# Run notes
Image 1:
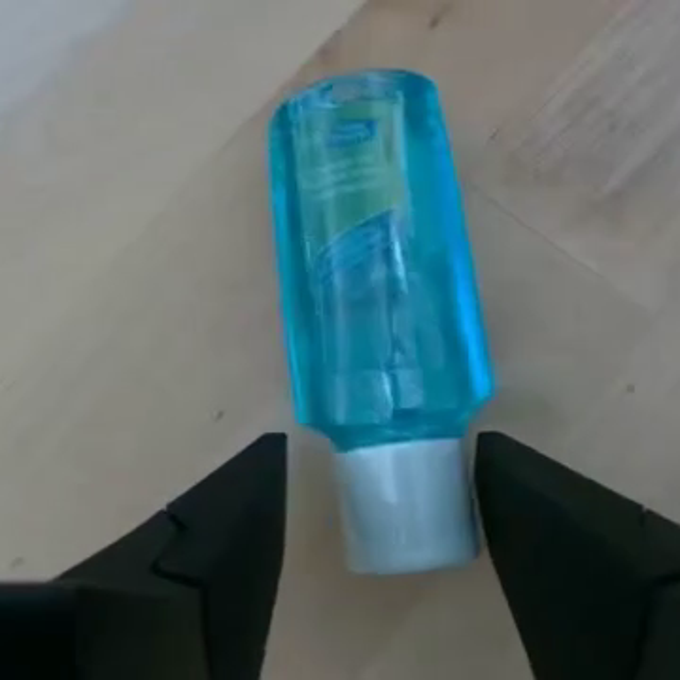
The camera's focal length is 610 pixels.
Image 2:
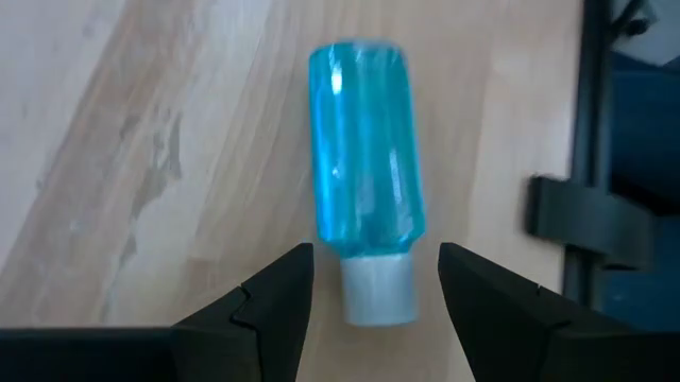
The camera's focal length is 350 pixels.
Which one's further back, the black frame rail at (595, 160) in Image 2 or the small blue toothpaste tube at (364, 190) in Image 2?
I think the black frame rail.

